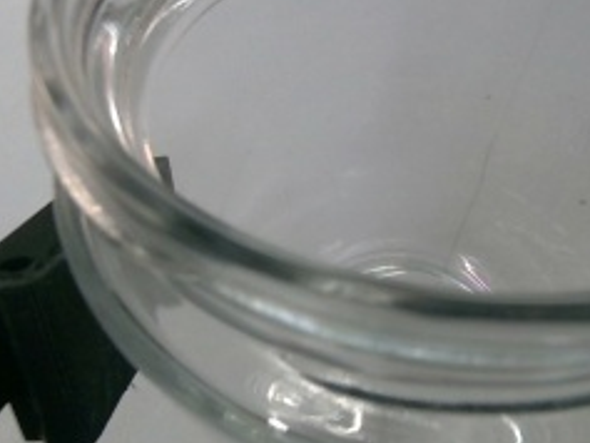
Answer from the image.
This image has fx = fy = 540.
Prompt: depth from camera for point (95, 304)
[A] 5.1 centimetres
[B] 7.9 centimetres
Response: [B]

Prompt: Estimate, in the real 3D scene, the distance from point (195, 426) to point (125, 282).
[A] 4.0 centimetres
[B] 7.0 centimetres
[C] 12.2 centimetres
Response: [C]

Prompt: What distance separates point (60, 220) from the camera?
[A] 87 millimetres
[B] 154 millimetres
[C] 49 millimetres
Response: [A]

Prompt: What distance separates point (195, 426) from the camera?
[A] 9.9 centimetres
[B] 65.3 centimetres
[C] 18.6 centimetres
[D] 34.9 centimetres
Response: [C]

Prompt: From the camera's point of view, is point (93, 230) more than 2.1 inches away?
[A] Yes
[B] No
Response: [A]

